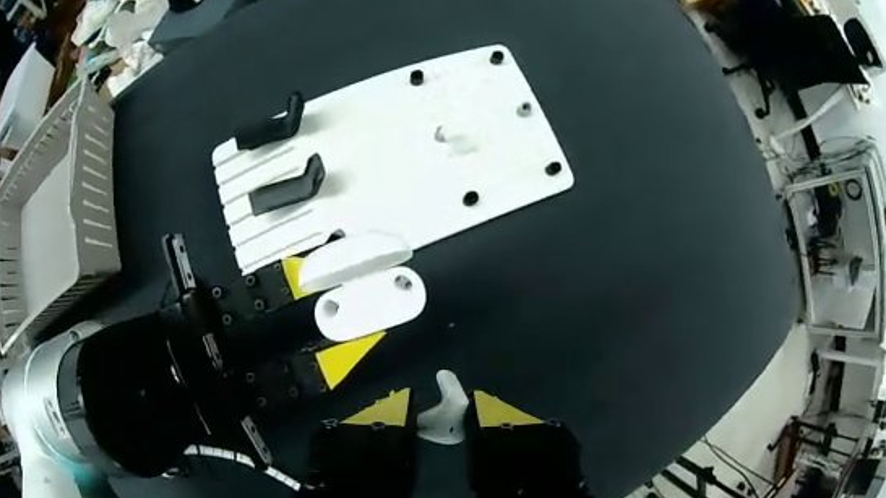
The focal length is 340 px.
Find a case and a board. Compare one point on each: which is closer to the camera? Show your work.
Case: at (369, 307), depth ≈ 14.2 cm
Board: at (437, 115), depth ≈ 27.5 cm
Depths: 14.2 < 27.5
Answer: case
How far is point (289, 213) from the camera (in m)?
0.26
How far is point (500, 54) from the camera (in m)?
0.28
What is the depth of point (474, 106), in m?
0.28
